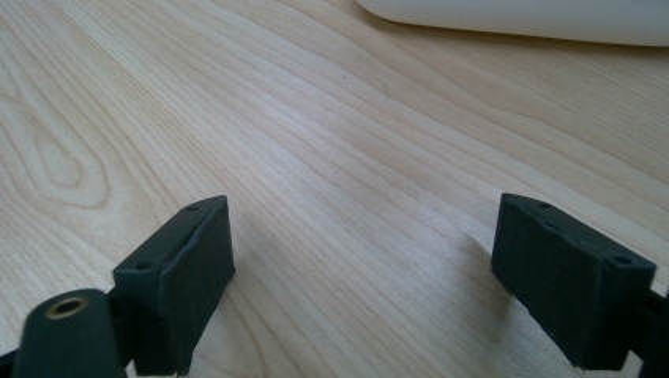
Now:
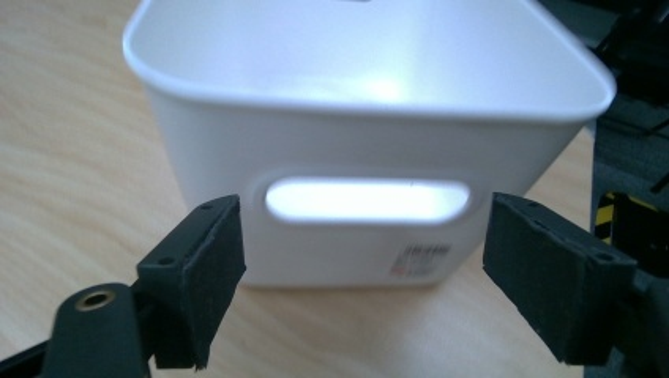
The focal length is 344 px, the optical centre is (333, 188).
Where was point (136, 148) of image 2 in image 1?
out of view
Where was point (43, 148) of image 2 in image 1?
out of view
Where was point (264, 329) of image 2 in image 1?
[414, 77]
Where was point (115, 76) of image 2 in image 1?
out of view
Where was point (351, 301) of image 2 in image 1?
[542, 64]
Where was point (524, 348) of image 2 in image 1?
out of view
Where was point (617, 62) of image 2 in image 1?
out of view
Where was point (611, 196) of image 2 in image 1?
out of view
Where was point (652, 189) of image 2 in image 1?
out of view
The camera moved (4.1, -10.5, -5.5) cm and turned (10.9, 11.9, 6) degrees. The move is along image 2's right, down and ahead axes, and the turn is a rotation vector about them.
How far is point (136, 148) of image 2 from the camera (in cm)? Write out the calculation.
Same point in image 1: out of view, so can't triangulate
Depth ≈ 28.9 cm
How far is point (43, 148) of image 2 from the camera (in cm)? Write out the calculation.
Same point in image 1: out of view, so can't triangulate
Depth ≈ 27.6 cm
